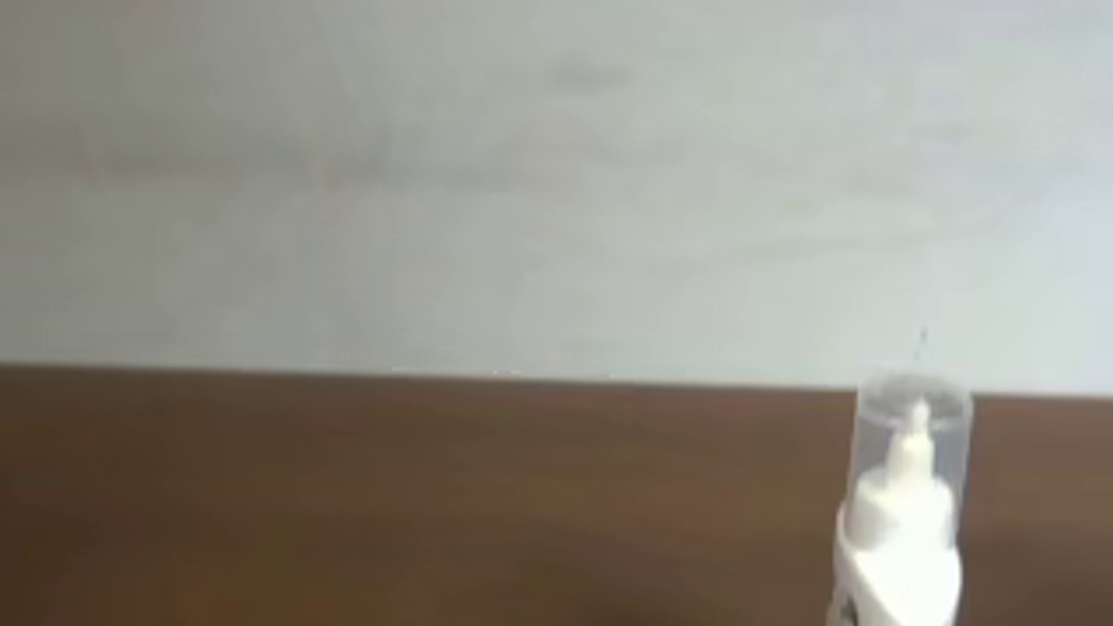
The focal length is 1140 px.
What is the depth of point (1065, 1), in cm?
55.2
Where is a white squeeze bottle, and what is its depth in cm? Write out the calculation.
Position in the image: (890, 617)
Endpoints: (831, 610), (949, 623)
Apparent size = √((949 − 831)² + (623 − 610)²) = 119 px
True size ≈ 3.1 cm
Depth = focal length × true size ÷ apparent size = 1140 × 3.1 ÷ 119 = 29.7 cm
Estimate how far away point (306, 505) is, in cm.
53.5
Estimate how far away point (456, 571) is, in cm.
48.5
